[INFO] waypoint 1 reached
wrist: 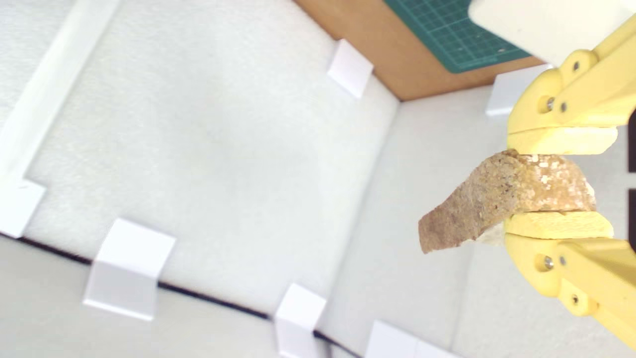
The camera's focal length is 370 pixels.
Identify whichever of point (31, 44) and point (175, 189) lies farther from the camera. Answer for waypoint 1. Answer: point (175, 189)
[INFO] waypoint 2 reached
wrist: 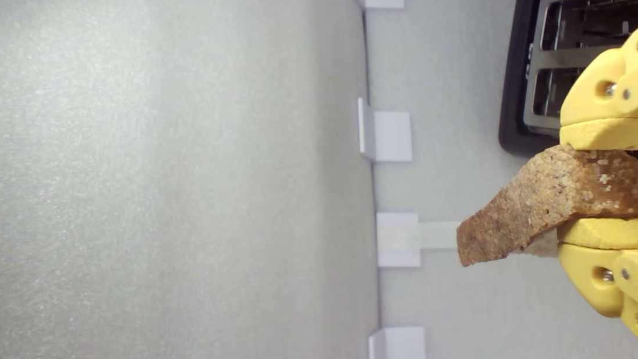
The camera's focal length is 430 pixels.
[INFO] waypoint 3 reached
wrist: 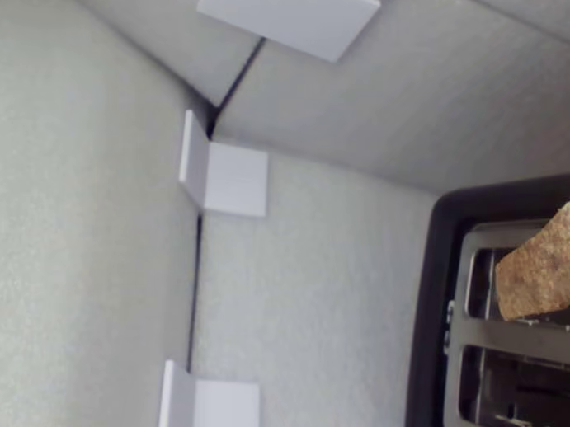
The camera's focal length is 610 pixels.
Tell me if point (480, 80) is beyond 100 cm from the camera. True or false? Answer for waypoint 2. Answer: false
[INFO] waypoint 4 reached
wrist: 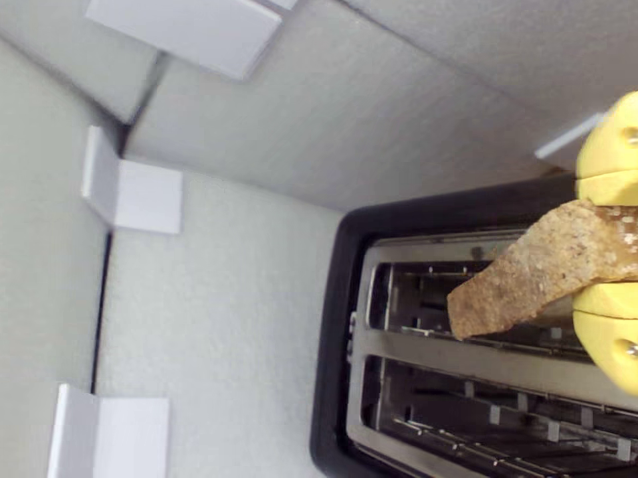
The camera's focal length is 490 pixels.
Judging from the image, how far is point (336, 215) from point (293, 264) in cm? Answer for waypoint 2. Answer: 9.5 cm
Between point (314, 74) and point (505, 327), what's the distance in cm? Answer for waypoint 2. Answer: 43.0 cm
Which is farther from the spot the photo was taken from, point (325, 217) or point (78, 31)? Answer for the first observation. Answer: point (325, 217)
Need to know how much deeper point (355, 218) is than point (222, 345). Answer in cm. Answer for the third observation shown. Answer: 10.7 cm
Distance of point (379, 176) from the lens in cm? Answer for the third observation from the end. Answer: 59.1 cm
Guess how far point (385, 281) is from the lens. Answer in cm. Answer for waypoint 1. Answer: 55.1 cm
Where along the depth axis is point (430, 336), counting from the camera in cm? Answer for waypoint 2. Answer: 57.1 cm
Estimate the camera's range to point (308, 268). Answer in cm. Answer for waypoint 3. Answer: 57.3 cm
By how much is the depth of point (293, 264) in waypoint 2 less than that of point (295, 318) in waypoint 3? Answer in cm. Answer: 9.8 cm
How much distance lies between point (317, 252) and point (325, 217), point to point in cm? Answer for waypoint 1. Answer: 5.9 cm
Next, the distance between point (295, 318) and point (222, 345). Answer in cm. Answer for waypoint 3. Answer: 7.3 cm
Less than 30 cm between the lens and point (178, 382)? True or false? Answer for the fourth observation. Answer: false
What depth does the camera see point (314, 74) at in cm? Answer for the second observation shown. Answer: 50.6 cm
